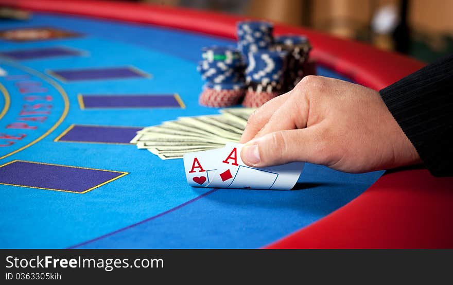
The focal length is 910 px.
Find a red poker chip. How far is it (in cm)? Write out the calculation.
Pixel: (220, 97)
Endpoints: (198, 99), (243, 95)
Size in the image = √((243 − 198)² + (99 − 95)²) = 45 px
Real size ≈ 4.0 cm
Depth = focal length × real size ÷ size in the image = 910 × 4.0 ÷ 45 = 80.9 cm
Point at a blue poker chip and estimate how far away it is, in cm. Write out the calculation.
Pixel: (266, 65)
Endpoints: (245, 70), (286, 60)
Size in the image = √((286 − 245)² + (70 − 60)²) = 42 px
Real size ≈ 3.7 cm
Depth = focal length × real size ÷ size in the image = 910 × 3.7 ÷ 42 = 80.2 cm
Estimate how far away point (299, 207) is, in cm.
59.4
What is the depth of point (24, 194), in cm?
61.5
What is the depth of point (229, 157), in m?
0.607
